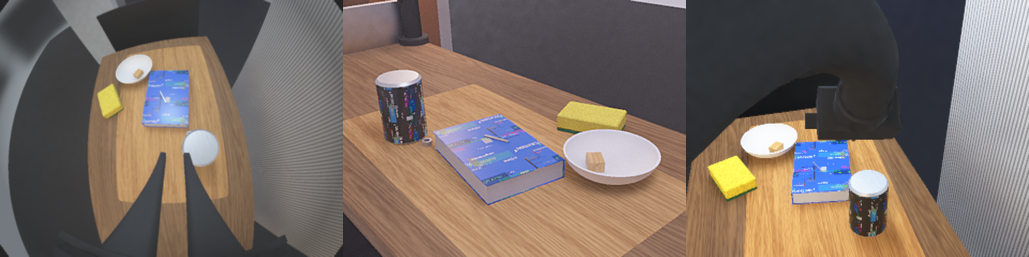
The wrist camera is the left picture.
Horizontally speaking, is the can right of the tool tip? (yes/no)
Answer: yes
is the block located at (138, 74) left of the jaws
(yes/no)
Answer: yes
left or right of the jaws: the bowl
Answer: Looks like left.
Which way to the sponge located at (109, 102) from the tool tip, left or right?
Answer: My answer: left.
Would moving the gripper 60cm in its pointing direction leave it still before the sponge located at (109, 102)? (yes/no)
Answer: no
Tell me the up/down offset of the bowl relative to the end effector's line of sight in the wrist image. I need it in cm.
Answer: Target offset 9.7cm up.
